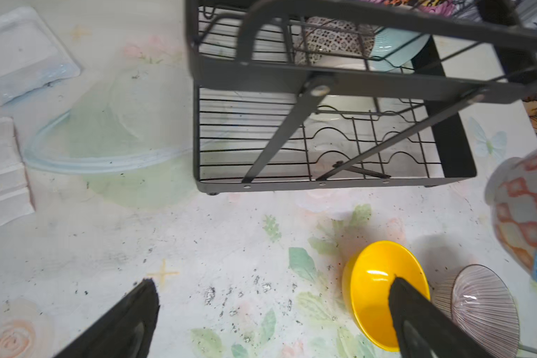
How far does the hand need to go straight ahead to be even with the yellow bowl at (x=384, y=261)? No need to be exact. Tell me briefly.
Around 16 cm forward.
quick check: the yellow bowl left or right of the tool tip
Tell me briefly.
Right, I think.
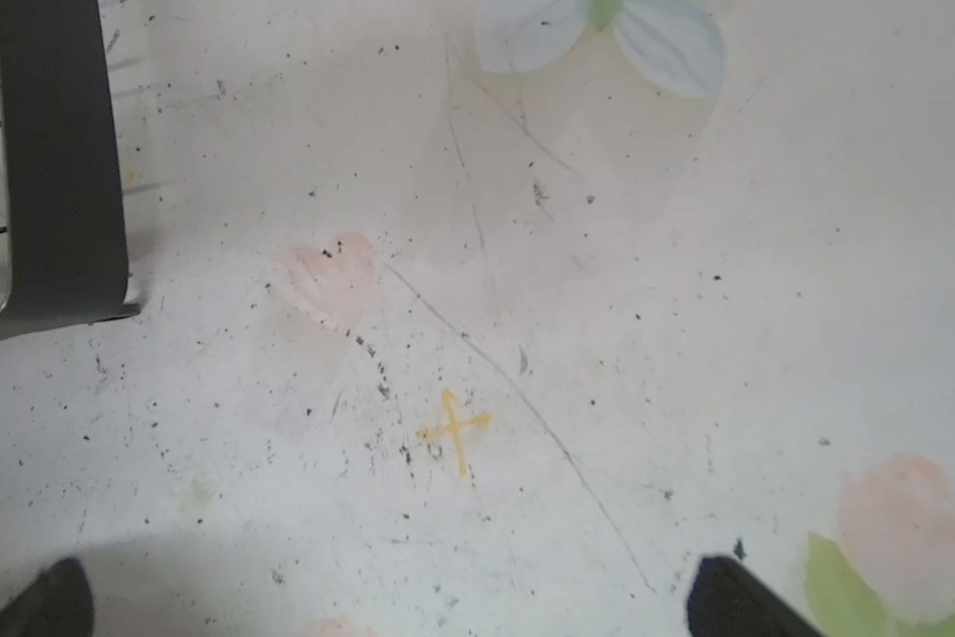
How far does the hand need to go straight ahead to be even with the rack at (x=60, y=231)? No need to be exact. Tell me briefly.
Around 10 cm forward.
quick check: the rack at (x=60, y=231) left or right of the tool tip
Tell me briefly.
Left, I think.
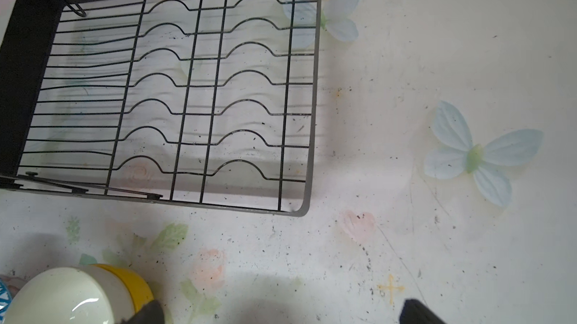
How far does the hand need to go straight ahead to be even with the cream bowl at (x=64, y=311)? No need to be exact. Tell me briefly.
Around 9 cm forward.
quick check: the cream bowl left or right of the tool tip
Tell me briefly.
Left, I think.
